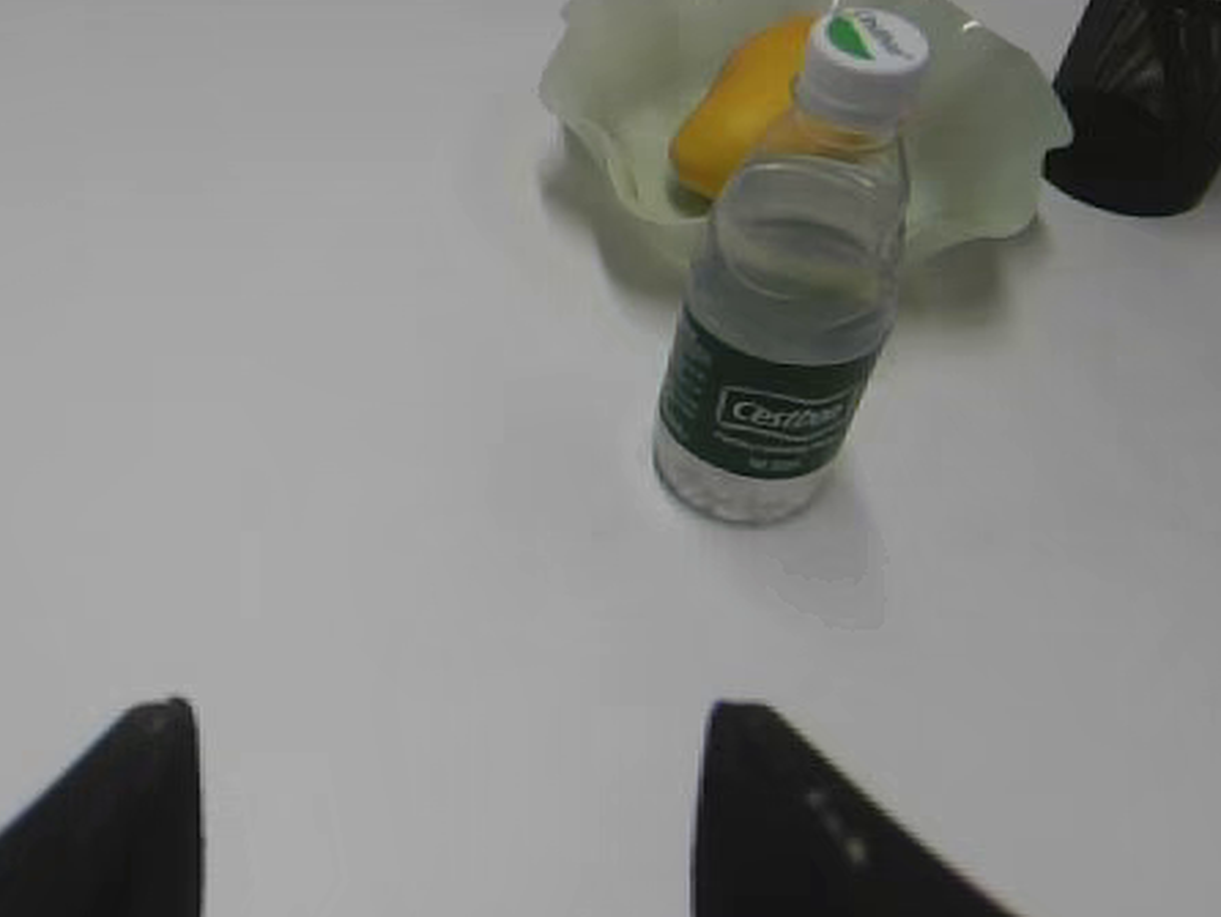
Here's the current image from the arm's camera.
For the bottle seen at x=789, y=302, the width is 6 cm.
